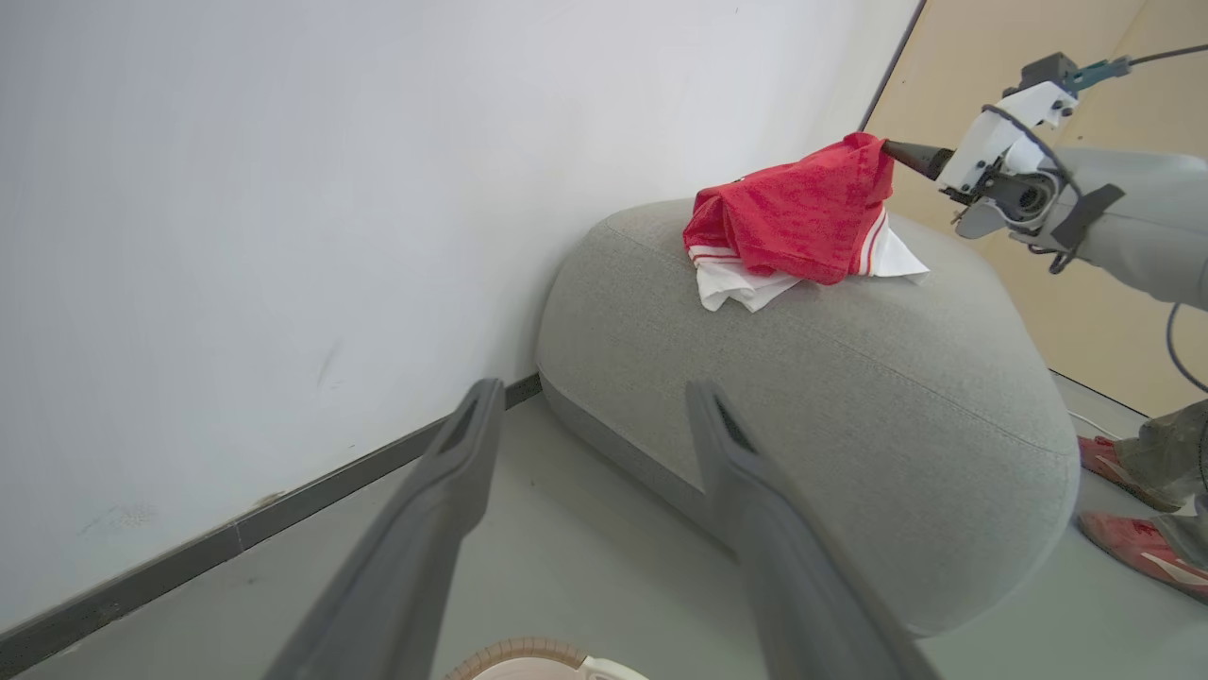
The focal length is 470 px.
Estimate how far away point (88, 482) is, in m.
0.31
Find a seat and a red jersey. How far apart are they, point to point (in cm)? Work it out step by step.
Seat: pixel (831, 379), depth ≈ 42.3 cm
Red jersey: pixel (793, 212), depth ≈ 42.9 cm
Gap in the image plane ≈ 15.8 cm
Depth gap = 42.9 - 42.3 = 0.6 cm
Straight-line distance = sqrt(gap in the image plane^2 + depth gap^2) = sqrt(15.8^2 + 0.6^2) = 15.8 cm
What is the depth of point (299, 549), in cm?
46.3
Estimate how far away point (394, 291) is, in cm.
44.7
